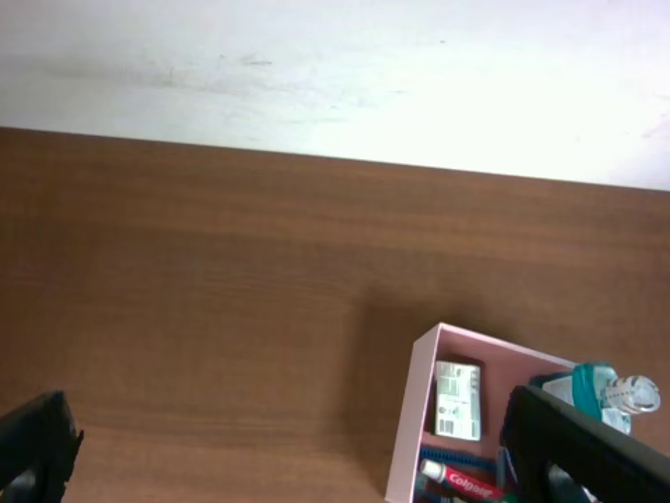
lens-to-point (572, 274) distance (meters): 0.682
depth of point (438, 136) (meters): 0.670
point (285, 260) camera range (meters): 0.627
